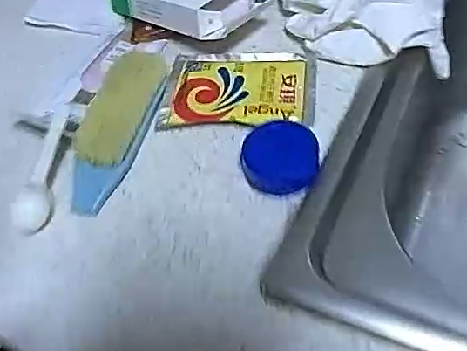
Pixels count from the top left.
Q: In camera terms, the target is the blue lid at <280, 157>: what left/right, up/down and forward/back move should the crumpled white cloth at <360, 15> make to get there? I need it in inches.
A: 2.1 inches to the left, 3.9 inches down, 1.7 inches back
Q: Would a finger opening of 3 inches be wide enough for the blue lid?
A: Yes
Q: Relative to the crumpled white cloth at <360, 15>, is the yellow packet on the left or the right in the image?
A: Left
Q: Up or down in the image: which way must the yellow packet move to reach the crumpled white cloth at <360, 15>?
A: Up
